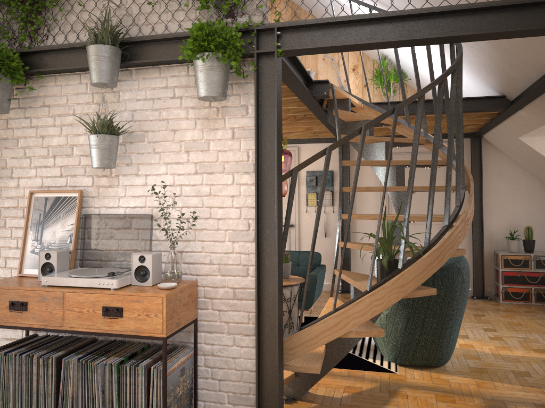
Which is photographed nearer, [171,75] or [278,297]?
[278,297]

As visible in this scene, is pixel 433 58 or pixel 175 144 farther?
pixel 433 58

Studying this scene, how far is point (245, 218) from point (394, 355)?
212 centimetres

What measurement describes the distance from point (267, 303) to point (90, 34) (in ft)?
6.47

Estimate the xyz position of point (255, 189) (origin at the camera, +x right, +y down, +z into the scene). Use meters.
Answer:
(-0.10, 0.03, 2.80)

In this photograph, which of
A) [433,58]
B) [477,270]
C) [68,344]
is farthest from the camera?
[477,270]

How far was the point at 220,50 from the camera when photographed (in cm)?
266

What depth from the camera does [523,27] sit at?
2.46 meters

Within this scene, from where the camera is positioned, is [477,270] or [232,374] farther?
[477,270]

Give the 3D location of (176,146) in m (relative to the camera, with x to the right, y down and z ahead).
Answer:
(-0.62, -0.24, 3.04)

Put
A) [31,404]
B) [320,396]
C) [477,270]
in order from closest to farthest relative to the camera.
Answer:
1. [31,404]
2. [320,396]
3. [477,270]

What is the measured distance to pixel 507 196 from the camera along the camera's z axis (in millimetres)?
6882

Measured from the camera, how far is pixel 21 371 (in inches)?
109

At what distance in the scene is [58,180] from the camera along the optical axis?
10.7 ft

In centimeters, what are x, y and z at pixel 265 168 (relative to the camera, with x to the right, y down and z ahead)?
(-4, -10, 285)

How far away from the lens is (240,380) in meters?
2.89

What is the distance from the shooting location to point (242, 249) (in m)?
2.91

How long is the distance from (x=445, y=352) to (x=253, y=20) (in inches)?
123

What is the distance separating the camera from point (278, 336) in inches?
108

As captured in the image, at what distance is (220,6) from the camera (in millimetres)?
2854

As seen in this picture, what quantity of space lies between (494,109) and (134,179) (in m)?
3.62

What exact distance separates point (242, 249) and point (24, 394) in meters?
1.52

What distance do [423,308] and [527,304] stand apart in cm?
339
